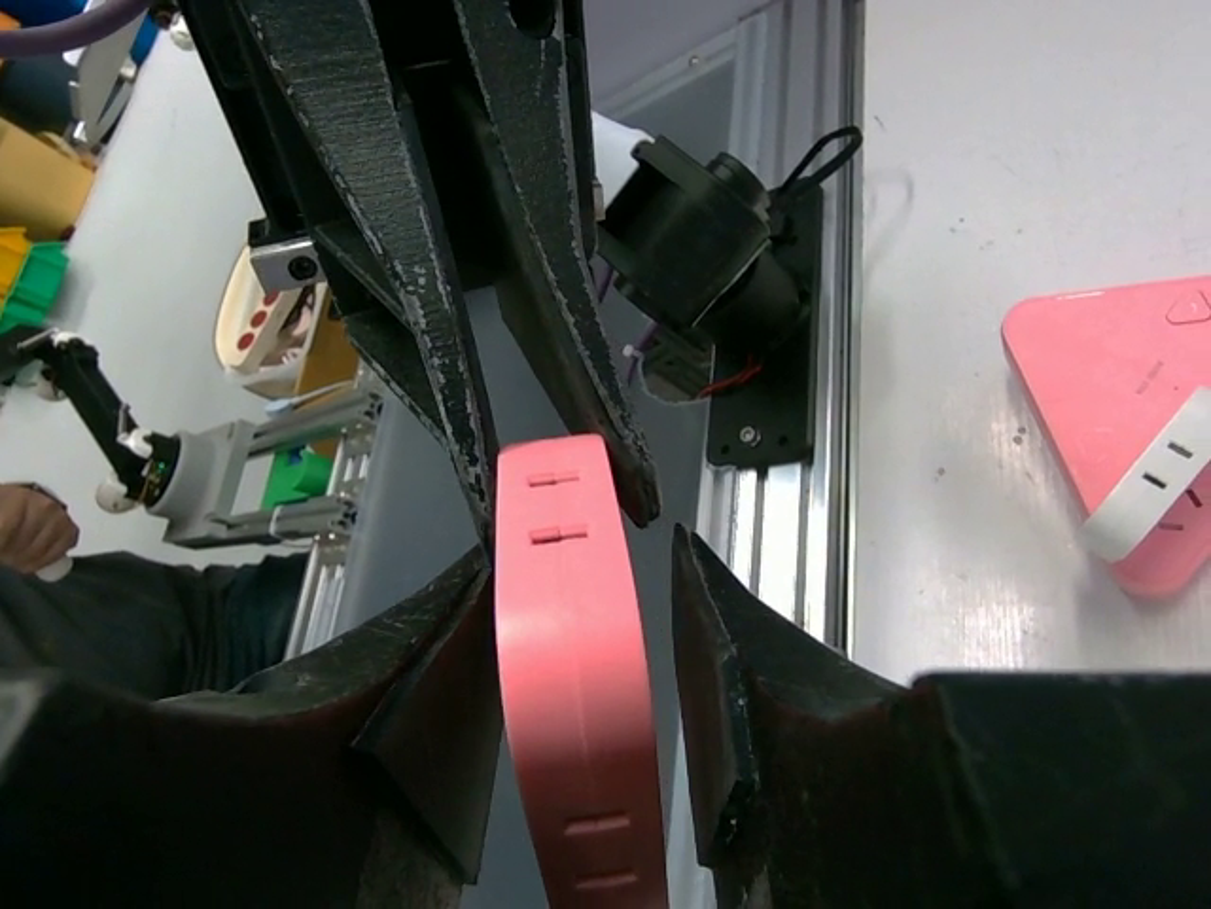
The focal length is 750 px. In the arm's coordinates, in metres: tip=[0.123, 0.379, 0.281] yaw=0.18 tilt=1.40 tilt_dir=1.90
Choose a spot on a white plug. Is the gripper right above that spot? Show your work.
White plug: at (1175, 459)
Where the gripper would land: (594, 542)
Offset right in the image ≈ 0.096 m
Offset up in the image ≈ 0.059 m
Image right, in the arm's axes = (cos(yaw), sin(yaw)) = (cos(0.18), sin(0.18)) = (0.984, 0.179)
Image up, in the arm's axes = (-sin(yaw), cos(yaw)) = (-0.179, 0.984)
Move = offset right × image right + offset up × image up = 0.096 × (0.984, 0.179) + 0.059 × (-0.179, 0.984) = (0.084, 0.075) m
Target = tip + move = (0.123, 0.379) + (0.084, 0.075) = (0.207, 0.454) m
Length of the move = √(0.084² + 0.075²) = 0.113 m
Lined up (within 0.02 m)? 0.113 ≥ 0.02, so no
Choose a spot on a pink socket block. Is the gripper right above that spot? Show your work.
Pink socket block: at (570, 633)
Where the gripper would land: (594, 542)
Offset right in the image ≈ 0.034 m (as if seen from straight overhead; perspective puts the point's pixel left of the landing spot)
Offset up in the image ≈ -0.031 m
Image right, in the arm's axes = (cos(yaw), sin(yaw)) = (cos(0.18), sin(0.18)) = (0.984, 0.179)
Image up, in the arm's axes = (-sin(yaw), cos(yaw)) = (-0.179, 0.984)
Move = offset right × image right + offset up × image up = 0.034 × (0.984, 0.179) + (-0.031) × (-0.179, 0.984) = (0.039, -0.024) m
Target = tip + move = (0.123, 0.379) + (0.039, -0.024) = (0.162, 0.355) m
Length of the move = √(0.039² + (-0.024)²) = 0.046 m
Lined up (within 0.02 m)? 0.046 ≥ 0.02, so no
